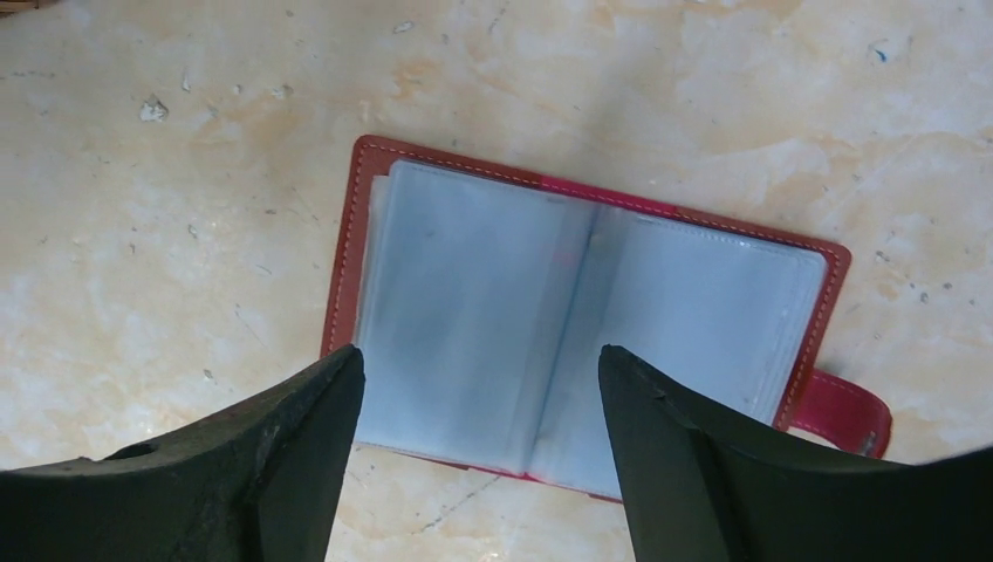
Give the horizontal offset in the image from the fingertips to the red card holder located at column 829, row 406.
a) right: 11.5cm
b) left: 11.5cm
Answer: a
